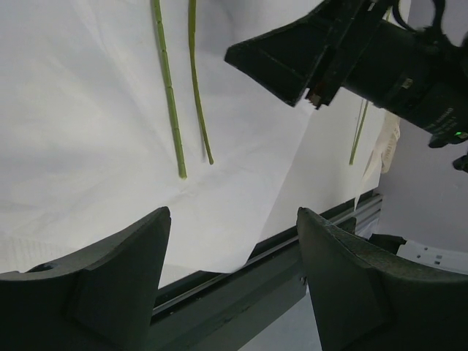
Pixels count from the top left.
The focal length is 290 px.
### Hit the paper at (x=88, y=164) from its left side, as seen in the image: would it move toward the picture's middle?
yes

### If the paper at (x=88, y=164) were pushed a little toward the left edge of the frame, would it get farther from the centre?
yes

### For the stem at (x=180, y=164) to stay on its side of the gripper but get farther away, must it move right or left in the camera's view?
left

